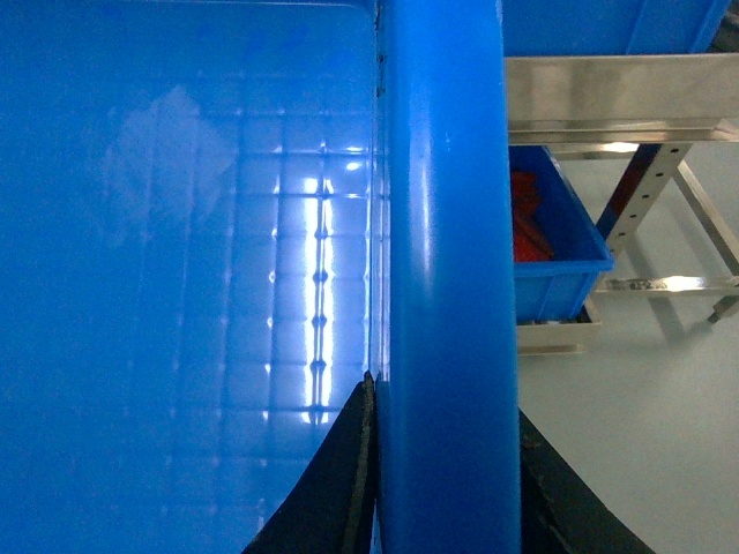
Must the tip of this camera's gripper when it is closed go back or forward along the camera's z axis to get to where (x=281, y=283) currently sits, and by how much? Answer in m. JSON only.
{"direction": "forward", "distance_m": 0.119}

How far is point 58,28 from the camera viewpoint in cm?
24.0

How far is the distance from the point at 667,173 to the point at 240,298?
83.6 cm

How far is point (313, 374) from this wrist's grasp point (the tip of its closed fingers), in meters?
0.12

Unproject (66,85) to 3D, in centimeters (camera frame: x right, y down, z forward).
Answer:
(-15.9, -10.2, 23.5)

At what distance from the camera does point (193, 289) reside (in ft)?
0.72

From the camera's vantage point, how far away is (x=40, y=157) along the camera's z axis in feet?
0.75

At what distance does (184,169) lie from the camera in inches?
9.03

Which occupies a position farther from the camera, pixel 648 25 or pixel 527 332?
pixel 527 332

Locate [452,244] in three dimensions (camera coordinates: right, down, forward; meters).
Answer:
(0.011, -0.006, 0.066)

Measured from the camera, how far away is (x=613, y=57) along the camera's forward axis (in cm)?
46.2

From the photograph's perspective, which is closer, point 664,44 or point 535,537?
point 535,537

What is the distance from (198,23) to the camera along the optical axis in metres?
0.24

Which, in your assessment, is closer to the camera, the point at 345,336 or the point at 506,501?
the point at 506,501

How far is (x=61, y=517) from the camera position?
0.20m

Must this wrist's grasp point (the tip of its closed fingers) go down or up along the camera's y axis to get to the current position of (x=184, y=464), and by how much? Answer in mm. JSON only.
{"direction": "down", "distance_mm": 54}

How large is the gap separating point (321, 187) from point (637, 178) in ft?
2.62

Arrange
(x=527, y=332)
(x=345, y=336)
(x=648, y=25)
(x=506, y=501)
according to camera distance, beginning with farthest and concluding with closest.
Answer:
(x=527, y=332)
(x=648, y=25)
(x=345, y=336)
(x=506, y=501)

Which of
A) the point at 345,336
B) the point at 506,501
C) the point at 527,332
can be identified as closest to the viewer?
the point at 506,501

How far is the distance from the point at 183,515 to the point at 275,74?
0.705 ft

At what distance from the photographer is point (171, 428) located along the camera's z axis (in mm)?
204

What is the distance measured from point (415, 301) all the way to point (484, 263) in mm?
11

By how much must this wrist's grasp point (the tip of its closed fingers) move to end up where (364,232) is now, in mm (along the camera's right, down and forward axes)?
(-15, -49, 122)

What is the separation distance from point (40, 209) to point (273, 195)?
0.11 m

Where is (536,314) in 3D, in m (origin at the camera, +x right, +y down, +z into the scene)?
(0.335, 0.060, 0.976)

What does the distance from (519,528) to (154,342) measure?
0.20 m

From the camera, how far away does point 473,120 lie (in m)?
0.07
